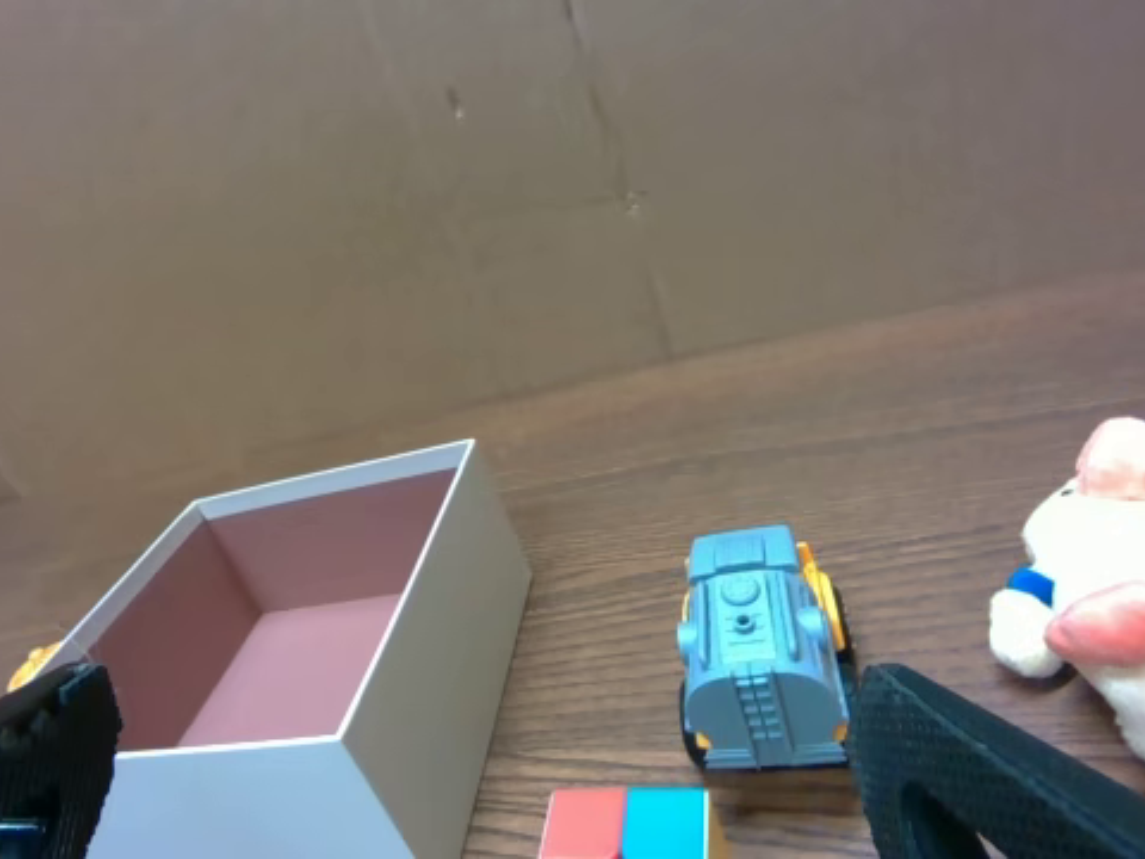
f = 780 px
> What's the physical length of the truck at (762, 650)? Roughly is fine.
That's around 0.08m.
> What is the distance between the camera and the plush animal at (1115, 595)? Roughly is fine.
Maybe 0.22m.
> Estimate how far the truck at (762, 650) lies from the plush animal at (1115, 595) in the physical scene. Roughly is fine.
It's about 0.10m.
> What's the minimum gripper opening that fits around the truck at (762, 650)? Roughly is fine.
My estimate is 0.05m.
